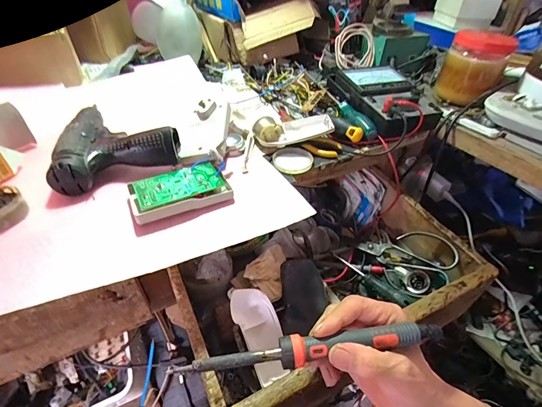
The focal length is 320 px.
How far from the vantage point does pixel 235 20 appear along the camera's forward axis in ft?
2.03

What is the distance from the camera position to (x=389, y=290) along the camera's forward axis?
18.09 inches

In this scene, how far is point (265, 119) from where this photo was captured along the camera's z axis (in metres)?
0.48

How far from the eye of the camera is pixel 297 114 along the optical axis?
21.24 inches

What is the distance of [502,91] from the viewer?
52.4 cm

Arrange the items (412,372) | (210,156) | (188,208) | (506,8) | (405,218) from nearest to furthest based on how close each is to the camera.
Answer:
(412,372) → (188,208) → (210,156) → (405,218) → (506,8)

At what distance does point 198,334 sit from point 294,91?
1.449 feet

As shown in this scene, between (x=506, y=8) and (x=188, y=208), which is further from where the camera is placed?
(x=506, y=8)

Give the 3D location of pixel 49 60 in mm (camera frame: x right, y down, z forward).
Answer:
(-387, -250, 562)

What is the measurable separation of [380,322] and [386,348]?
23mm

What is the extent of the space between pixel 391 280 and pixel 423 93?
369 millimetres

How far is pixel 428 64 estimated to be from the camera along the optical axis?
0.68 m

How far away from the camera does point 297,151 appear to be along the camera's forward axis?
0.47 metres

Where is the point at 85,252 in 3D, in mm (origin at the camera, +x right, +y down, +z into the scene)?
(-190, 51, 329)

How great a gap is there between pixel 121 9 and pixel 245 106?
35.4cm

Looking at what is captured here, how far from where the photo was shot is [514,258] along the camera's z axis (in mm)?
719

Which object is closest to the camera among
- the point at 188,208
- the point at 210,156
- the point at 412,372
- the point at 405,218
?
the point at 412,372

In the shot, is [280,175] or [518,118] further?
[518,118]

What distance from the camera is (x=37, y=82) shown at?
57.1 cm

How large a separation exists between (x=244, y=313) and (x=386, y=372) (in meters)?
0.20

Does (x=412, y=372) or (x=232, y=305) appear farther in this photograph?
(x=232, y=305)

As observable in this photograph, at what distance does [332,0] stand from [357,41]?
9.9 cm

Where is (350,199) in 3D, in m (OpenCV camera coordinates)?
(0.147, -0.008, 0.600)
